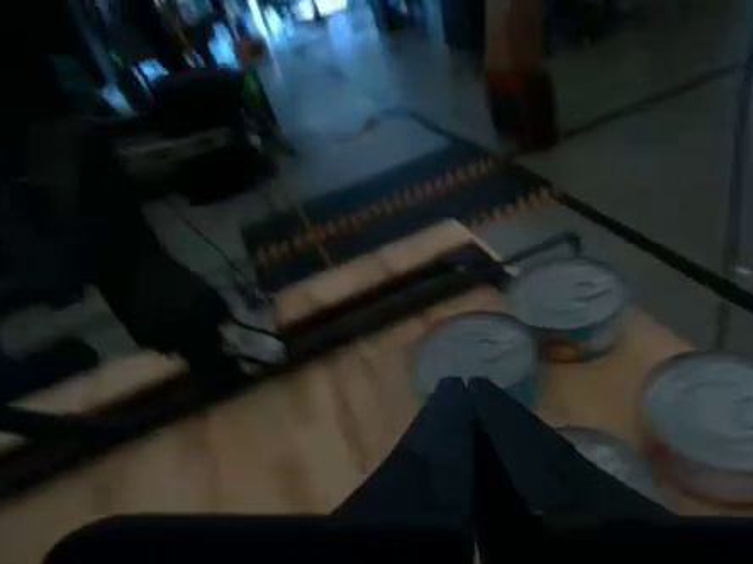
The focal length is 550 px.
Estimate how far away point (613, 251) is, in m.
2.212
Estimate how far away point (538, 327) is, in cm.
37.5
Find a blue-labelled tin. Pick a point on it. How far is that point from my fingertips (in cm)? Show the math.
Where the fingertips would meet: pixel (462, 401), depth ≈ 10.9 cm
Blue-labelled tin: pixel (480, 344), depth ≈ 38.0 cm
Ahead = object depth - fingertip depth = 38.0 - 10.9 = 27.1 cm
Right of the fingertips ≈ 3.9 cm
Down from the fingertips ≈ 0.7 cm
Total distance = √(ahead² + right² + down²) = √(27.1² + 3.9² + 0.7²) = 27.4 cm
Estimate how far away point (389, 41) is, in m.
5.417
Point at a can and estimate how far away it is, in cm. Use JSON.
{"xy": [733, 424], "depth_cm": 28.1}
